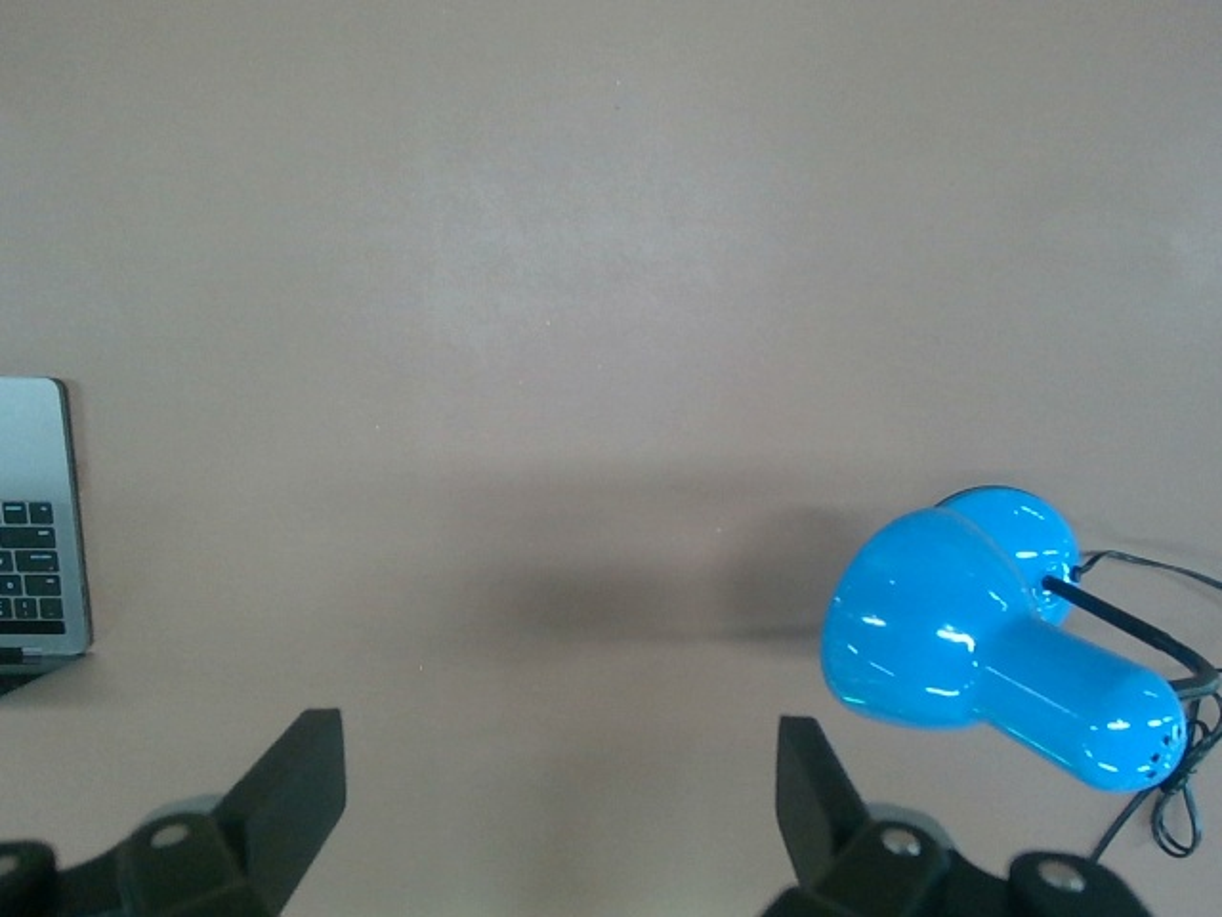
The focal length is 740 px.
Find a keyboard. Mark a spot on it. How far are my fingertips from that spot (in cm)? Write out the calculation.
Where the fingertips would meet: pixel (567, 730), depth ≈ 16.4 cm
Keyboard: pixel (31, 591), depth ≈ 55.2 cm
Forward = object depth - fingertip depth = 55.2 - 16.4 = 38.8 cm
Right of the fingertips ≈ -43.0 cm
Down from the fingertips ≈ 3.8 cm
Total distance = sqrt(forward^2 + right^2 + down^2) = sqrt(38.8^2 + (-43.0)^2 + 3.8^2) = 58.0 cm
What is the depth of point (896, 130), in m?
0.527
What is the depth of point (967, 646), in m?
0.333
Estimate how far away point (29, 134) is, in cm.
51.2
